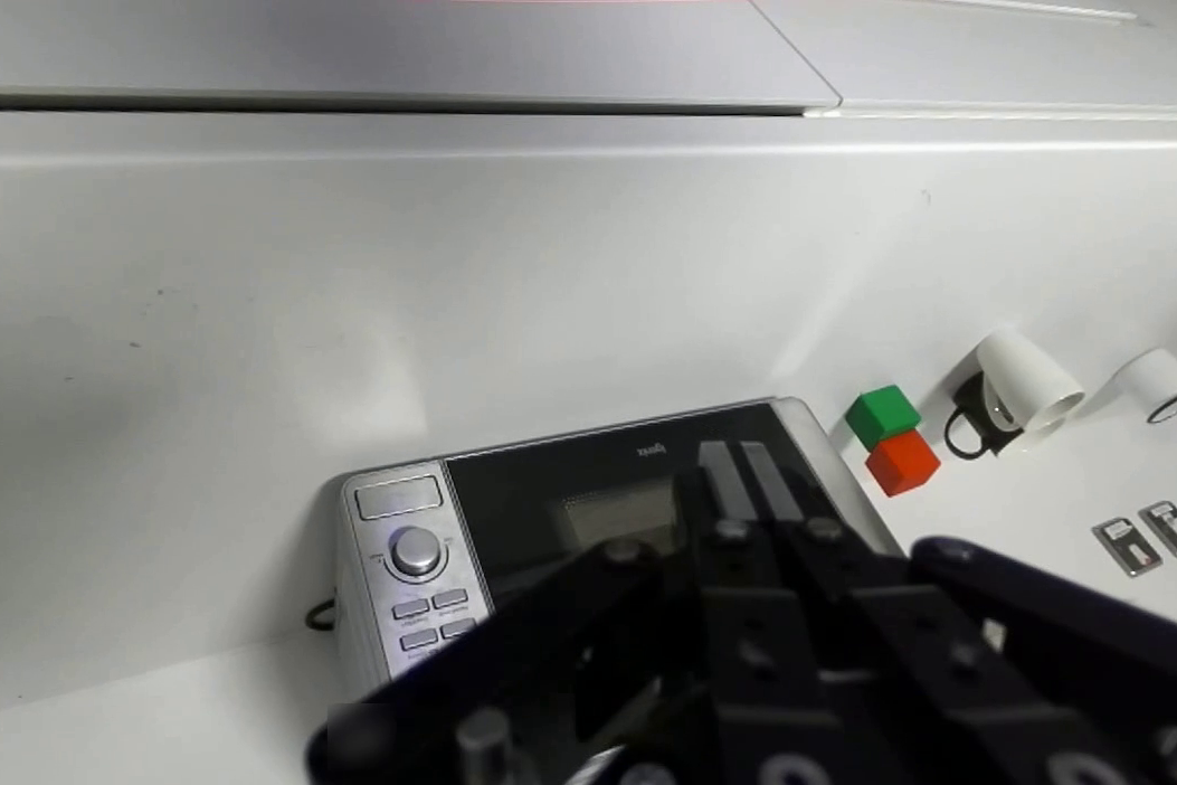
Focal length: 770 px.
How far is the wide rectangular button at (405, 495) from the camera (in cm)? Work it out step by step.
Real size ~ 5.9 cm
Edges: (357, 505), (439, 489)
Size in pixels = sqrt((439 - 357)**2 + (505 - 489)**2) = 84 px
Depth = focal length * real size / size in pixels = 770 * 5.9 / 84 = 54.1 cm
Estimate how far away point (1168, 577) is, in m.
1.149
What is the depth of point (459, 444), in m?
0.600
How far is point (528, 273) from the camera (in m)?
0.478
